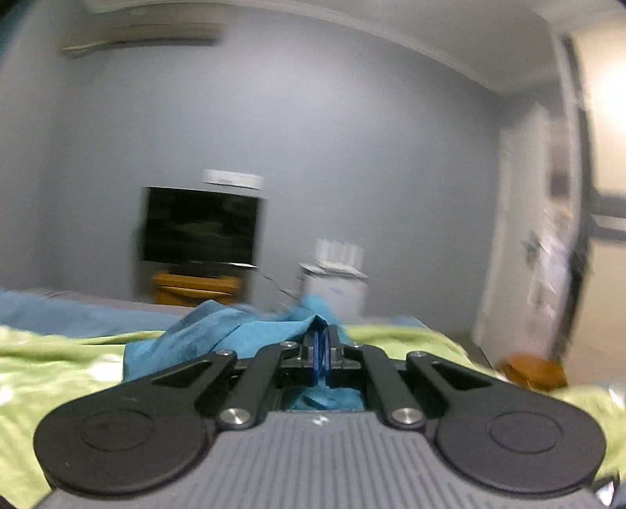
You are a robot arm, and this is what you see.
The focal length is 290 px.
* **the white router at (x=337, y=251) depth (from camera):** 2.05 metres
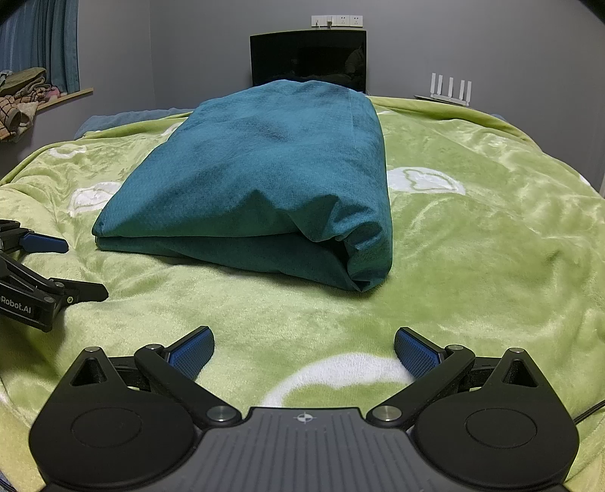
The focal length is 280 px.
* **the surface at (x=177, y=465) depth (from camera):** 0.04 metres
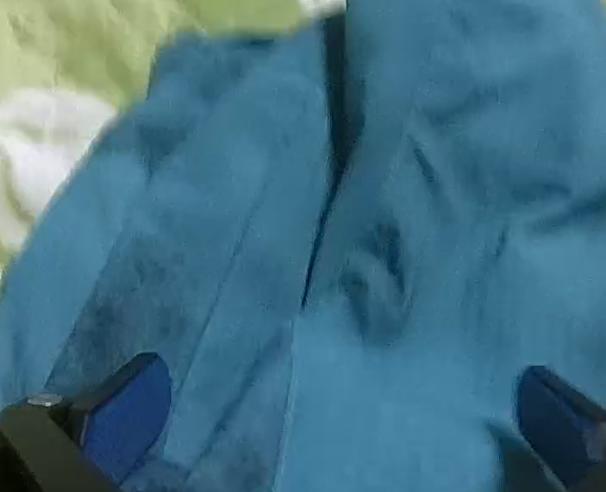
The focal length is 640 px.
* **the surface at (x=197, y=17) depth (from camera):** 0.38 metres
